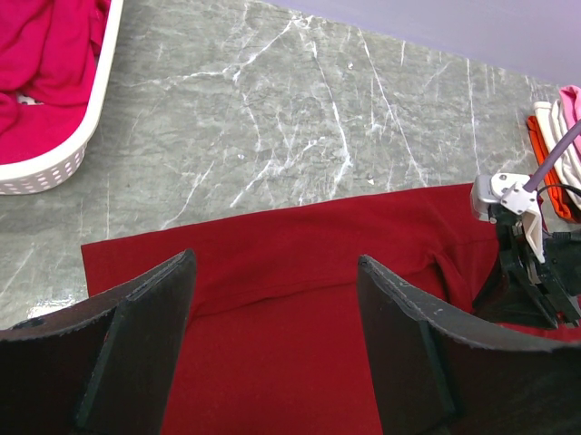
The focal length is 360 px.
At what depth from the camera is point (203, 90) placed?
0.433 metres

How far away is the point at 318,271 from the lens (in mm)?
394

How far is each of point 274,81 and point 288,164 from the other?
128mm

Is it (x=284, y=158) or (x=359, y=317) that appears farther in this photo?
(x=284, y=158)

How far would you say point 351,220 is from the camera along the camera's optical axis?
1.422 feet

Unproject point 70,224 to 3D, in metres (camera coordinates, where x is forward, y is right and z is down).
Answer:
(0.327, -0.203, 0.004)

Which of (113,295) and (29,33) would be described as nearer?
(113,295)

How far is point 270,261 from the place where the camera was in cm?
37.6

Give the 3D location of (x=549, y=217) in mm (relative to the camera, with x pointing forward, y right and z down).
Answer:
(585, 434, -3)

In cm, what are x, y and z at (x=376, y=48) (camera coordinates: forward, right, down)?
(58.3, 14.4, -28.3)

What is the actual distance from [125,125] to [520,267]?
0.416 m

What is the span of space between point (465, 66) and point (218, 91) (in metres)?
0.488

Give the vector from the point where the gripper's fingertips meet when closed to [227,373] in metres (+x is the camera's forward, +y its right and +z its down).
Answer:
(0.179, -0.051, 0.126)

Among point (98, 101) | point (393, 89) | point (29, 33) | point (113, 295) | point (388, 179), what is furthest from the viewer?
point (393, 89)

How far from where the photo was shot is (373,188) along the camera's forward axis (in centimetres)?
47.3

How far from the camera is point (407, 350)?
8.6cm

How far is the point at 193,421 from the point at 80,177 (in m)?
0.252

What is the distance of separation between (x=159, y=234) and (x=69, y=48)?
202 mm

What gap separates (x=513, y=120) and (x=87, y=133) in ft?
2.286

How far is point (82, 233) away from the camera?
328 millimetres

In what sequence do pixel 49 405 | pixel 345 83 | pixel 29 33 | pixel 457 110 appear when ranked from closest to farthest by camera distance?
1. pixel 49 405
2. pixel 29 33
3. pixel 345 83
4. pixel 457 110

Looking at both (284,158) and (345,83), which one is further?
(345,83)

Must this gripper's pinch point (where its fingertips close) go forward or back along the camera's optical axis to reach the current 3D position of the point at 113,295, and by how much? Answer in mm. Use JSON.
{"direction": "back", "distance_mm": 53}

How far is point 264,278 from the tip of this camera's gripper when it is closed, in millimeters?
223

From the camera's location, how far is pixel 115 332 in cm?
8.3

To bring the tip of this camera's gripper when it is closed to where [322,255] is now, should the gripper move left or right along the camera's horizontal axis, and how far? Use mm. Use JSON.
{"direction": "right", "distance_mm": 44}

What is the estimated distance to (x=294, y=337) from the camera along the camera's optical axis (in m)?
0.362
